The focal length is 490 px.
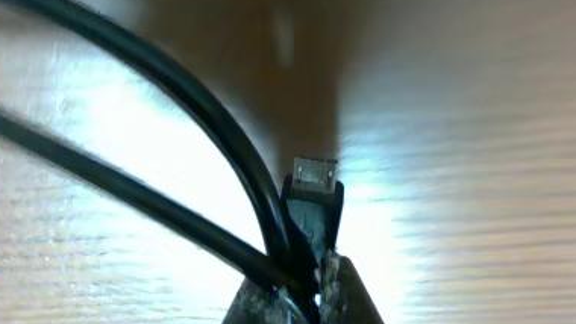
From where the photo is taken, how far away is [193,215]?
9.9 cm

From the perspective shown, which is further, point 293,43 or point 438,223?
point 438,223

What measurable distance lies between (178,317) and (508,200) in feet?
0.28

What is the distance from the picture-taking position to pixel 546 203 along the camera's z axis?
108 mm

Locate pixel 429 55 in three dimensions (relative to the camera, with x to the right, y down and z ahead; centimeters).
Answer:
(2.5, -1.9, 8.7)

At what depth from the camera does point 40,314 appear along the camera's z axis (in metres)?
0.13

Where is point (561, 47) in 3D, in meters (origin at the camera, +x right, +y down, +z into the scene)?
(0.049, -0.020, 0.086)

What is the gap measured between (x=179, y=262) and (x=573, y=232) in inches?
3.60

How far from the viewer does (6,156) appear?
0.10 meters

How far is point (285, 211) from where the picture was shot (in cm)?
9.6

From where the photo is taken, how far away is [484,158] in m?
0.10

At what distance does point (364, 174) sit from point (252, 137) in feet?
0.08

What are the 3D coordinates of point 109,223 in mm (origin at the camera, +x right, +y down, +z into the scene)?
(-39, 13, 109)

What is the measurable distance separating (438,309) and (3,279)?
10.8cm

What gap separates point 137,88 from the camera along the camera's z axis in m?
0.09

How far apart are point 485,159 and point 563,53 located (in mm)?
25

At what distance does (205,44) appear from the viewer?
3.34 inches

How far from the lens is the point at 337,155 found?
9.9 cm

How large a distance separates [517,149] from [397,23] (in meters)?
0.04

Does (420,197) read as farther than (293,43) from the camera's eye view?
Yes
